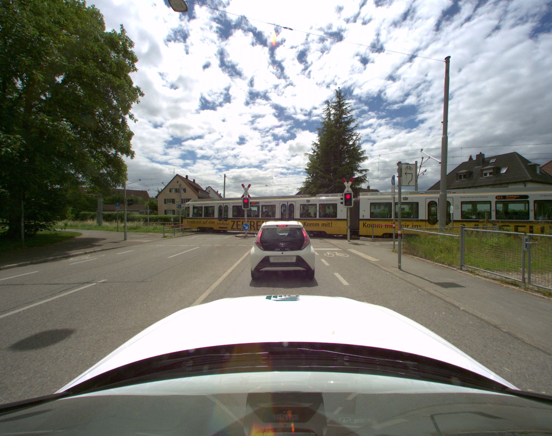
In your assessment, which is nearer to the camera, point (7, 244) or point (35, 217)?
point (7, 244)

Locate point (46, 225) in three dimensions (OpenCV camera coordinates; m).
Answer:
(-14.67, 0.53, 13.01)

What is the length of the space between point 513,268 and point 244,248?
941 cm

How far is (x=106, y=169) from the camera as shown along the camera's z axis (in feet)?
52.1

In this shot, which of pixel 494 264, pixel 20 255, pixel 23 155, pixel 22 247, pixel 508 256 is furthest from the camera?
pixel 22 247

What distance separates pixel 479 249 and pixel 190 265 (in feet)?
33.9

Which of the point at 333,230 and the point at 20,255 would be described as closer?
the point at 20,255

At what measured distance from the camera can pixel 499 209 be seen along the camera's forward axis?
14.8 m

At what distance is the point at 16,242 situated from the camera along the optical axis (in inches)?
440

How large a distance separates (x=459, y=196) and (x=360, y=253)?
10.3m

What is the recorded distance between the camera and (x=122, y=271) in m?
6.15

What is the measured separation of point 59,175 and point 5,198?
297 centimetres

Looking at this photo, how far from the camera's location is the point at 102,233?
1926 cm

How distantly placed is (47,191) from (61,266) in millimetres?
10640

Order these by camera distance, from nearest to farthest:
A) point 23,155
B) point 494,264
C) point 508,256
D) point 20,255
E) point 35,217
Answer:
point 494,264 → point 508,256 → point 20,255 → point 23,155 → point 35,217

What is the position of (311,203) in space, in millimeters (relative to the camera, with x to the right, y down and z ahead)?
(2679, -1139, 17729)

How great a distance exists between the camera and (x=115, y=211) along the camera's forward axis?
45.9 m

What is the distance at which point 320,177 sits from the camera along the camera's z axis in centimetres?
2544

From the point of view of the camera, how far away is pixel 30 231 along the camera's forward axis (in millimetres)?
12302

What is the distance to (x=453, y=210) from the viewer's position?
12.2 meters

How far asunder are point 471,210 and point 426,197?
14.0 feet

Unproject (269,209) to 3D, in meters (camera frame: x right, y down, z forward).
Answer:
(-1.11, -0.79, 22.15)

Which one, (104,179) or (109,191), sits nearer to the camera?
(104,179)
